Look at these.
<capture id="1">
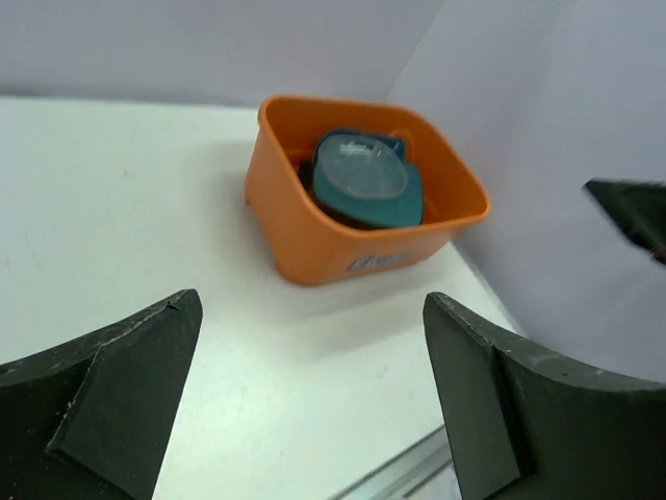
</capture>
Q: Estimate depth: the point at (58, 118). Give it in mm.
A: The distance from the camera to the point at (58, 118) is 629 mm.
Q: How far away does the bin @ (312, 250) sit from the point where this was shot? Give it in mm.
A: The distance from the camera to the bin @ (312, 250) is 549 mm.
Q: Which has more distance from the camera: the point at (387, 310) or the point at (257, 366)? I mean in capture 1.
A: Of the point at (257, 366) and the point at (387, 310), the one with the larger depth is the point at (387, 310).
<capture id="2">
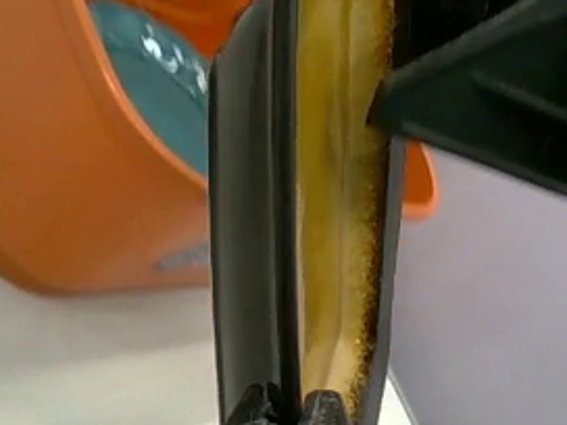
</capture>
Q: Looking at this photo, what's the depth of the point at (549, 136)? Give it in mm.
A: In camera coordinates, the point at (549, 136) has a depth of 271 mm.
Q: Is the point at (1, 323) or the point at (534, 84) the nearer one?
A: Checking the point at (1, 323) against the point at (534, 84), the one with less depth is the point at (534, 84).
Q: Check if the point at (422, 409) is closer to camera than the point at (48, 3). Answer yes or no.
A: No.
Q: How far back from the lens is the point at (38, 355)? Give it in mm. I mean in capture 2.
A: The depth of the point at (38, 355) is 512 mm.
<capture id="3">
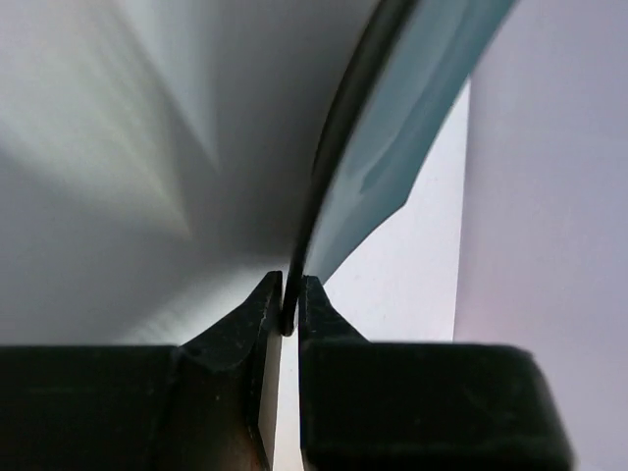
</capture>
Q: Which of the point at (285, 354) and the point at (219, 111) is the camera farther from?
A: Seen from the camera, of the point at (285, 354) and the point at (219, 111) the further one is the point at (285, 354).
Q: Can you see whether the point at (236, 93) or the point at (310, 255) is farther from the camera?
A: Looking at the point at (236, 93) and the point at (310, 255), the one further back is the point at (310, 255).
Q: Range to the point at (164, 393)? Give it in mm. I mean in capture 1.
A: Relative to the camera, the point at (164, 393) sits at a depth of 120 mm.
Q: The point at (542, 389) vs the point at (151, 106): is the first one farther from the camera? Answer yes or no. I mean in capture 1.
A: No.
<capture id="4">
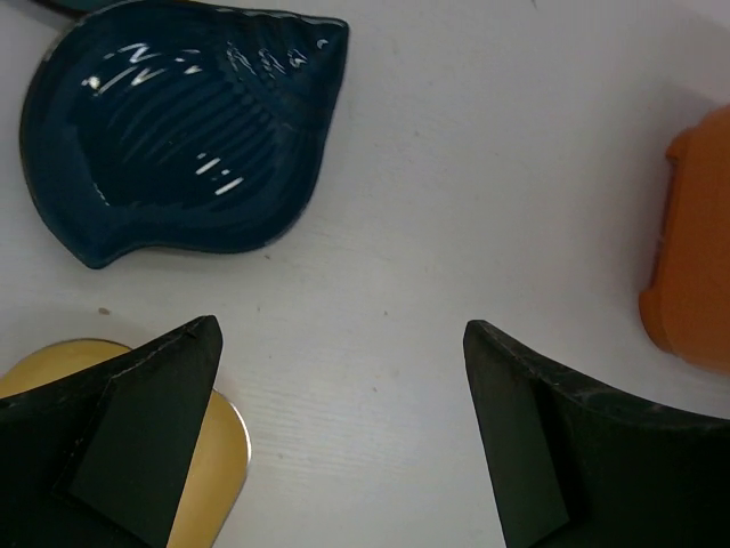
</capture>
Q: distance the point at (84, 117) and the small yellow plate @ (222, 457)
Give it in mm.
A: In the real scene, the point at (84, 117) and the small yellow plate @ (222, 457) are separated by 212 mm, point to point.
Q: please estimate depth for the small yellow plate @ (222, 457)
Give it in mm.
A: From the viewpoint of this photo, the small yellow plate @ (222, 457) is 268 mm away.
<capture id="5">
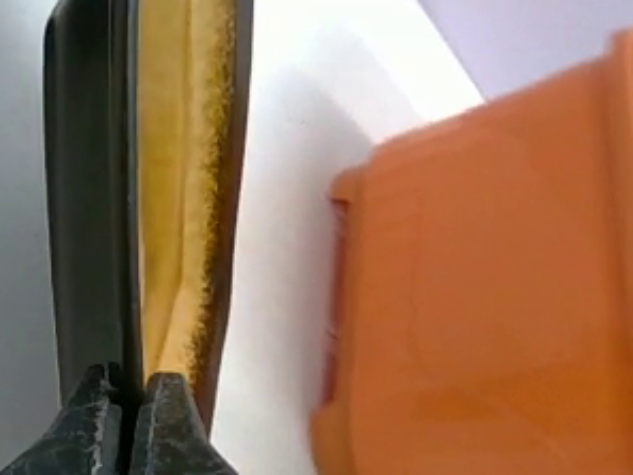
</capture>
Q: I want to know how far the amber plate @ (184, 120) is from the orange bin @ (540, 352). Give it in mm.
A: The straight-line distance between the amber plate @ (184, 120) and the orange bin @ (540, 352) is 208 mm.
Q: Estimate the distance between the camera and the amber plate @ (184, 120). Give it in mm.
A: The amber plate @ (184, 120) sits 223 mm from the camera.
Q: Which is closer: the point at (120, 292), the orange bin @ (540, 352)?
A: From the camera's viewpoint, the closer of the point at (120, 292) and the orange bin @ (540, 352) is the point at (120, 292).
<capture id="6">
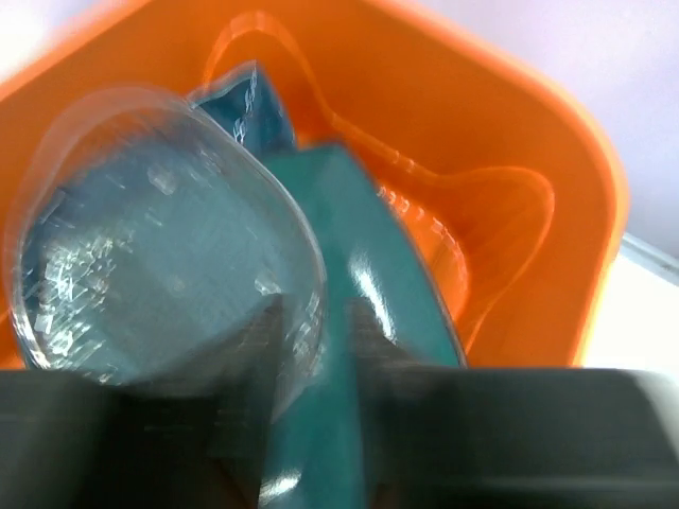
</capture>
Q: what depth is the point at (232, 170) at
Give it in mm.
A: The distance from the camera to the point at (232, 170) is 204 mm.
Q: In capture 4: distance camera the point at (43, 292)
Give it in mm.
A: From where the picture was taken, the point at (43, 292) is about 265 mm away.
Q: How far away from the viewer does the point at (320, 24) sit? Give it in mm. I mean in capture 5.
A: In camera coordinates, the point at (320, 24) has a depth of 539 mm.
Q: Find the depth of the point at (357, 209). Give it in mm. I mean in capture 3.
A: The picture puts the point at (357, 209) at a depth of 214 mm.
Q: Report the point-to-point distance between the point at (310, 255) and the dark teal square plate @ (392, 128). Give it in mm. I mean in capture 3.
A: Measured in 3D, the distance from the point at (310, 255) to the dark teal square plate @ (392, 128) is 81 mm.
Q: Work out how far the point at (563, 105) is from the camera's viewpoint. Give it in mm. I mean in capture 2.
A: Measured from the camera, the point at (563, 105) is 267 mm away.
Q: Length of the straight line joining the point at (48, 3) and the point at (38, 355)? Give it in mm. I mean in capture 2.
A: The actual distance between the point at (48, 3) and the point at (38, 355) is close to 209 mm.
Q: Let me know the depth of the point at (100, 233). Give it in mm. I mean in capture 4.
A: The range from the camera to the point at (100, 233) is 252 mm.
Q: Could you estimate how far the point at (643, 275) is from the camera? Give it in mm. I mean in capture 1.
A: Seen from the camera, the point at (643, 275) lies at a depth of 676 mm.
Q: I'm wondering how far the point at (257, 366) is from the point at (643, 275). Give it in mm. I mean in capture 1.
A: Straight-line distance, the point at (643, 275) to the point at (257, 366): 647 mm.
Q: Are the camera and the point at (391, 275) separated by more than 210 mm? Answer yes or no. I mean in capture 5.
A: Yes.
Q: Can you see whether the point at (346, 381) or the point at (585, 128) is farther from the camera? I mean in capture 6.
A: Depth comparison of the point at (346, 381) and the point at (585, 128): the farther is the point at (585, 128).
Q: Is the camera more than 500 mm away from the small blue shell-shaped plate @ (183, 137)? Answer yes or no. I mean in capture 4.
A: No.
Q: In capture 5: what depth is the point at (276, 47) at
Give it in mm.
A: The estimated depth of the point at (276, 47) from the camera is 482 mm.
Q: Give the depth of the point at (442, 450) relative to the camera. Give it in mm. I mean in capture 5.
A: The depth of the point at (442, 450) is 380 mm.
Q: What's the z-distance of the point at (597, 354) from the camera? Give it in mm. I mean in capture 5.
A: The estimated depth of the point at (597, 354) from the camera is 351 mm.
